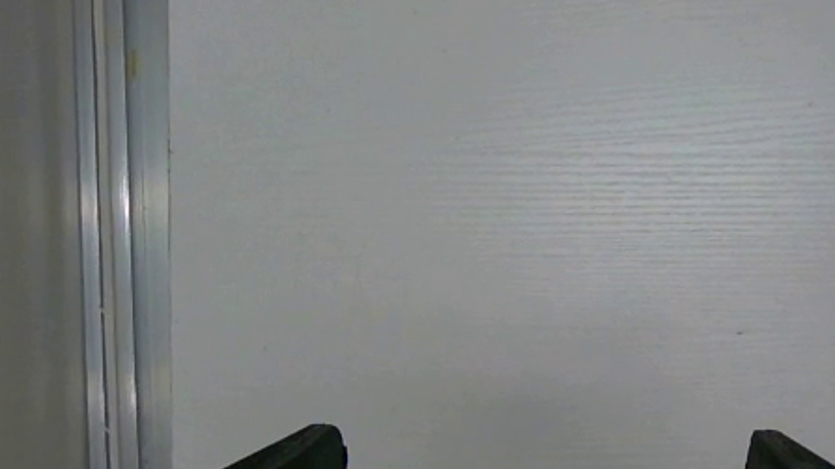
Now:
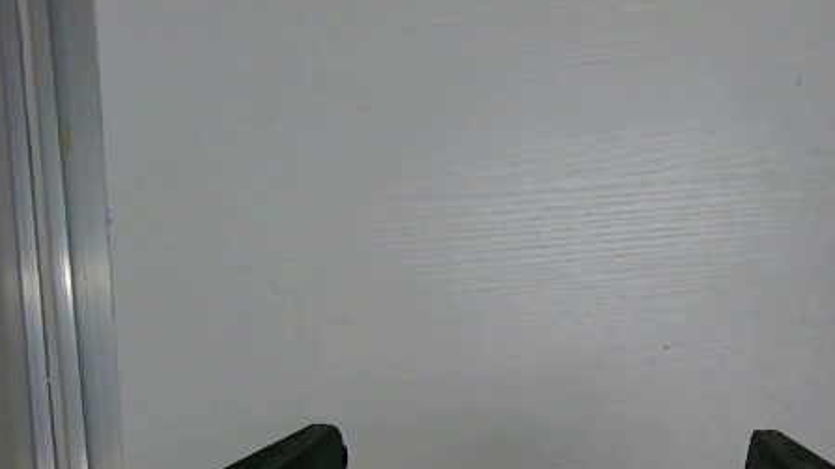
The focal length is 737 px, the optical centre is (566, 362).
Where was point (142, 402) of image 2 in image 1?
[194, 341]
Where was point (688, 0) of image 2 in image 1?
out of view
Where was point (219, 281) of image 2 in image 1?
[278, 222]
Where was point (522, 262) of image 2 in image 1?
[594, 228]
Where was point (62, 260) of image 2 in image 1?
[122, 188]
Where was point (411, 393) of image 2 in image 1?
[468, 356]
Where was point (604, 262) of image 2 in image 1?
[682, 236]
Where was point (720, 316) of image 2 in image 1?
[800, 304]
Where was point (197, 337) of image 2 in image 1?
[252, 279]
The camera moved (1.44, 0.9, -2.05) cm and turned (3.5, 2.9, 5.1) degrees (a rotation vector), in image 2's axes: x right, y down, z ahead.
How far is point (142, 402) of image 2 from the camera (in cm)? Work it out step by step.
Match in image 1: (194, 341)
Lens distortion: small
Without the rotation = (194, 341) rotated by (-3.5, -2.9, -5.1) degrees = (147, 422)
Disparity in y = 422 - 402 = 20 px
Pixels from centre = 422 - 362 = 60 px
Depth = (focal length · move down - pixels from centre · move ahead) / disparity = (737 · 0.9 - 60 · (-2.05)) / 20 = (663.3 - (-123)) / 20 = 786.3 / 20 = 39.3 cm
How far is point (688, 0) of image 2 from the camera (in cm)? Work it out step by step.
Match in image 1: out of view, so can't triangulate
Depth by eye ≈ 41.4 cm
